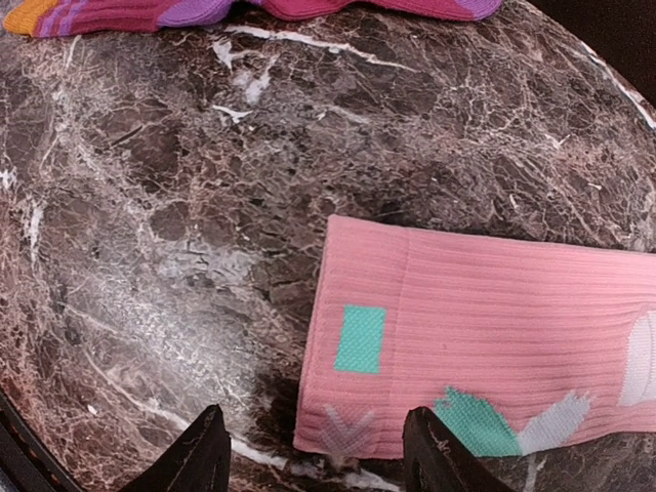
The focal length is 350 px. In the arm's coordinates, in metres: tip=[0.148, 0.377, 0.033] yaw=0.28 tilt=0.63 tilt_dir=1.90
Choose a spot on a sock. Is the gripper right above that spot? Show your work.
Sock: pixel (520, 338)
Spot straight below the gripper: (320, 415)
Error right in the picture ≈ 0.070 m
Error up in the picture ≈ 0.022 m
Picture right, in the arm's axes = (cos(yaw), sin(yaw)) = (cos(0.28), sin(0.28)) = (0.961, 0.276)
Picture up, in the arm's axes = (-sin(yaw), cos(yaw)) = (-0.276, 0.961)
Move = error right × picture right + error up × picture up = 0.070 × (0.961, 0.276) + 0.022 × (-0.276, 0.961) = (0.061, 0.040) m
Target = tip + move = (0.148, 0.377) + (0.061, 0.040) = (0.209, 0.417) m
Distance to move = √(0.061² + 0.040²) = 0.073 m
Lined up (within 0.02 m)? 0.073 ≥ 0.02, so no
